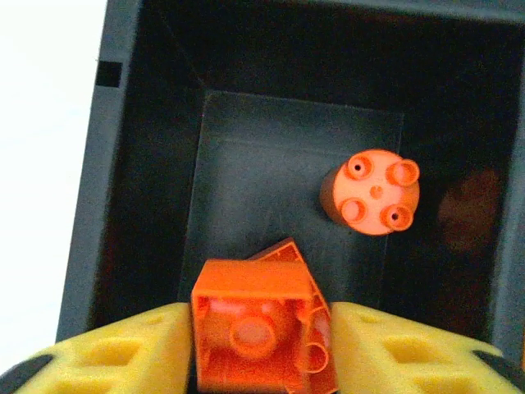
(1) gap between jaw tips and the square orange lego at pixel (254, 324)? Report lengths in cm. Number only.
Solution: 0.7
